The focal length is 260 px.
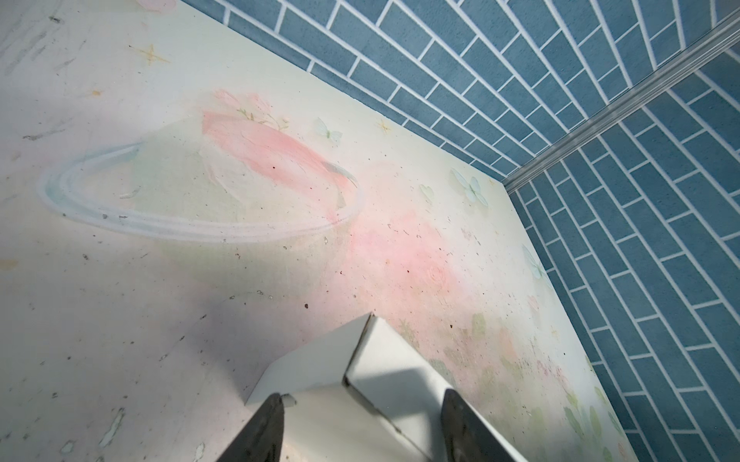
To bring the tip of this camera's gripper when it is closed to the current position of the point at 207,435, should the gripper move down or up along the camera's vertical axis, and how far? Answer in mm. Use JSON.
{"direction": "down", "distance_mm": 54}

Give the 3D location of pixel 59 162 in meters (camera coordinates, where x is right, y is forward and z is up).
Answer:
(-0.204, 0.176, 0.058)

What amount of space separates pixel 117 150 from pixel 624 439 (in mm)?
853

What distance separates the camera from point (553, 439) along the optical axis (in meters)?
0.358

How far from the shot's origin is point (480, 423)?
2.93 inches

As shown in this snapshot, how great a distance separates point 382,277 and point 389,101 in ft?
1.205

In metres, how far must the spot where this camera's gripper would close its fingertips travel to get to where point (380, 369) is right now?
0.016

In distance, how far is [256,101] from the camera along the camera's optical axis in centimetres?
31.2

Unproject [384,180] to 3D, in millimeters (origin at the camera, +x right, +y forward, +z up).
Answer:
(36, 396, 102)

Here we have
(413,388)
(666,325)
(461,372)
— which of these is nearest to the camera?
(413,388)

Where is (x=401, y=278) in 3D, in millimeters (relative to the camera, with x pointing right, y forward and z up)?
(52, 322, -30)

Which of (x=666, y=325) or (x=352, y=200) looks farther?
(x=666, y=325)

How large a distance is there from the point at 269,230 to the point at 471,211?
0.434 metres

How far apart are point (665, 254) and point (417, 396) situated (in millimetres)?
750

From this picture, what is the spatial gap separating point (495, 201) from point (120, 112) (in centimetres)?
69.4

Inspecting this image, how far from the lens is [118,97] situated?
0.218 meters

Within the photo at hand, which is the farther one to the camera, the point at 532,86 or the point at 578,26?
the point at 532,86

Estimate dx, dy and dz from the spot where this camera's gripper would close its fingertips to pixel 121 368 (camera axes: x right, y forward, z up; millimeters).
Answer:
(-138, 56, -12)

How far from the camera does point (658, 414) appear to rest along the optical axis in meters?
0.511

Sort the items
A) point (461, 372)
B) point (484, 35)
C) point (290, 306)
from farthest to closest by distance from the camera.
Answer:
point (484, 35), point (461, 372), point (290, 306)

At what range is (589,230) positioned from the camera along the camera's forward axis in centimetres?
63.6

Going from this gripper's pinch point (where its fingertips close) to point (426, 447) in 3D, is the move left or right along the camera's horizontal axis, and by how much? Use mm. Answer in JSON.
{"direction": "right", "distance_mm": 22}

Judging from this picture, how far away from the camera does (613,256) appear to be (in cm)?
59.5

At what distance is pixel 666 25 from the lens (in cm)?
48.0

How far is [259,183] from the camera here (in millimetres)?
263

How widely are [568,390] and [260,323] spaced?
0.526 meters

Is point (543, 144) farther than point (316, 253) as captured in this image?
Yes
